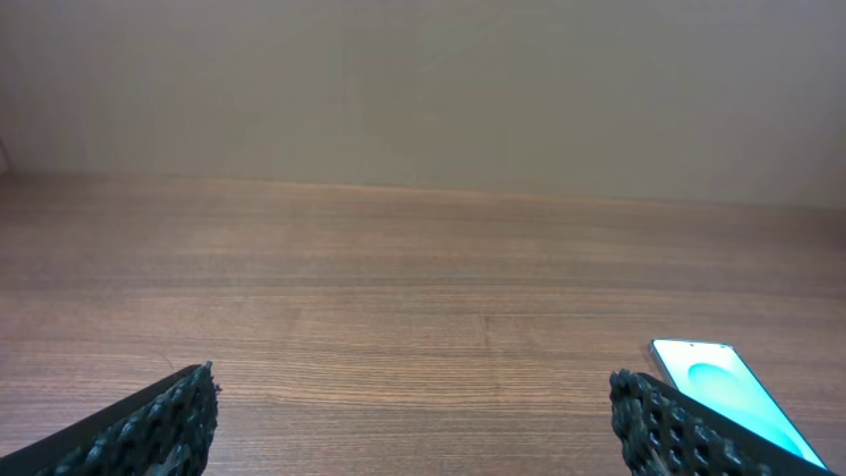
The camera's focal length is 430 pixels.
Are the gripper fingertips closer than 10 cm to the phone at (x=709, y=374)? Return a boolean.
false

